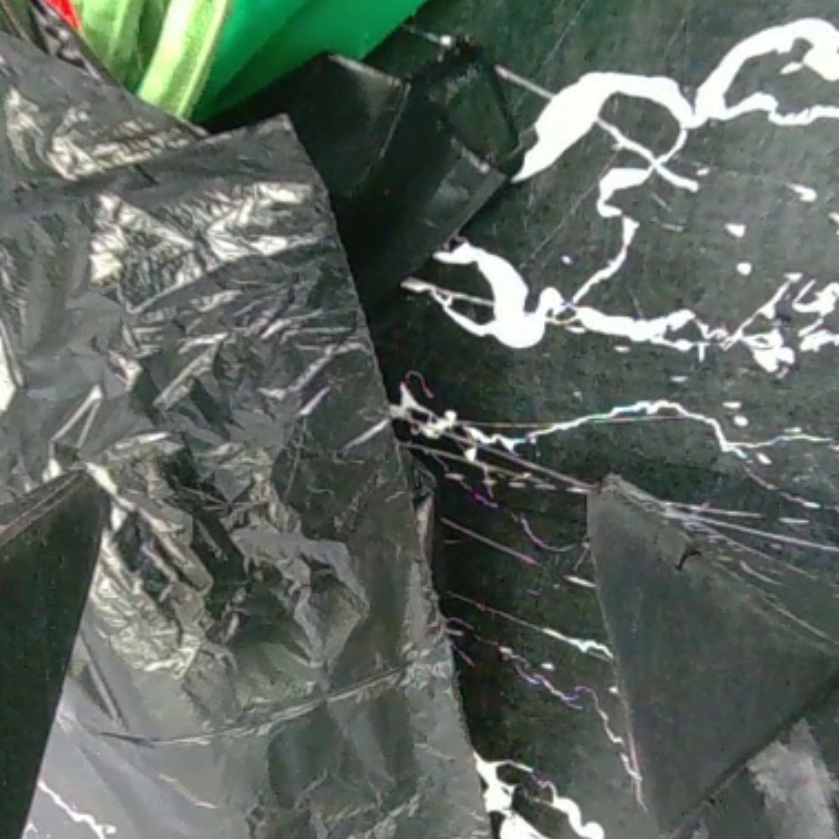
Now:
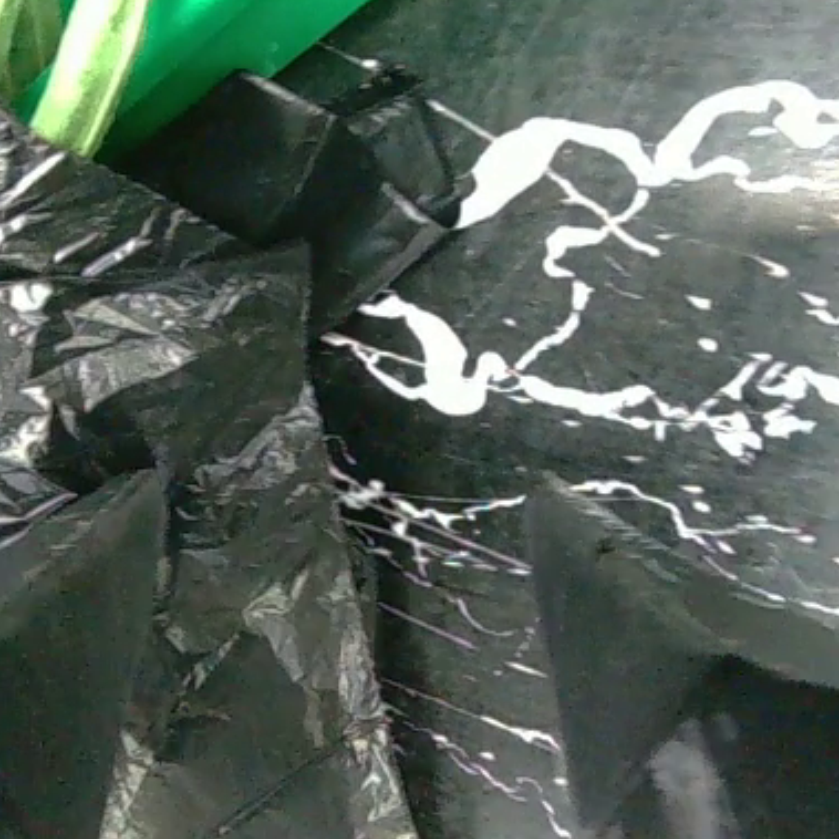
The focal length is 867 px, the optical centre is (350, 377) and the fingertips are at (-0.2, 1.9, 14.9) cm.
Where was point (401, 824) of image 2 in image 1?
[461, 744]
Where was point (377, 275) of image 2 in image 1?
[449, 222]
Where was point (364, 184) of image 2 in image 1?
[434, 142]
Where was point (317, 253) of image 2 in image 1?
[398, 207]
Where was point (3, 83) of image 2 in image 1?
[133, 58]
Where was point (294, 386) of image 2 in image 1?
[344, 313]
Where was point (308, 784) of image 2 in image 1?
[370, 697]
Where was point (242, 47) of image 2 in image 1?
[331, 29]
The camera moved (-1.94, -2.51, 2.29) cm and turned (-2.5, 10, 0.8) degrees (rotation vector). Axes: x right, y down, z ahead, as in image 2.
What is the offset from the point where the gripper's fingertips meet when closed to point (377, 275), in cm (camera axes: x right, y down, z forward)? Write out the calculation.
Same point in image 1: (449, 222)
Lens distortion: small
Corrected for the turn = (449, 222) rotated by (2.5, -10, -0.8) degrees = (295, 183)
Parallax in y = 183 − 275 = -92 px
Pixels from centre = 183 − 377 = -194 px
Depth = (focal length × move down − pixels from centre × move ahead) ÷ parallax = (867 × (-2.51) − (-194) × 2.29) ÷ (-92) = (-2176.17 − (-444.26)) ÷ (-92) = -1731.91 ÷ (-92) = 18.8 cm
Right of the camera = (x − centre x) × depth ÷ focal length = (377 − 350) × 18.8 ÷ 867 = 0.6 cm
Down from the camera = (y − centre y) × depth ÷ focal length = (275 − 377) × 18.8 ÷ 867 = -2.2 cm
From the fingertips = (right, down, depth) − fingertips = (0.6, -2.2, 18.8) − (-0.2, 1.9, 14.9) = (0.8, -4.1, 3.9) cm
Would closing now pinch that exact spot? no
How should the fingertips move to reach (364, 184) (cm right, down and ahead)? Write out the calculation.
Same point in image 1: (434, 142)
Lens distortion: small
Corrected for the turn = (434, 142) rotated by (2.5, -10, -0.8) degrees = (279, 101)
Parallax in x = 279 − 364 = -85 px
Pixels from centre = 279 − 350 = -71 px
Depth = (focal length × move right − pixels from centre × move ahead) ÷ parallax = (867 × (-1.94) − (-71) × 2.29) ÷ (-85) = (-1681.98 − (-162.59)) ÷ (-85) = -1519.39 ÷ (-85) = 17.9 cm
Right of the camera = (x − centre x) × depth ÷ focal length = (364 − 350) × 17.9 ÷ 867 = 0.3 cm
Down from the camera = (y − centre y) × depth ÷ focal length = (184 − 377) × 17.9 ÷ 867 = -4.0 cm
From the fingertips = (right, down, depth) − fingertips = (0.3, -4.0, 17.9) − (-0.2, 1.9, 14.9) = (0.5, -5.9, 3.0) cm
Would closing now pinch that exact spot? no
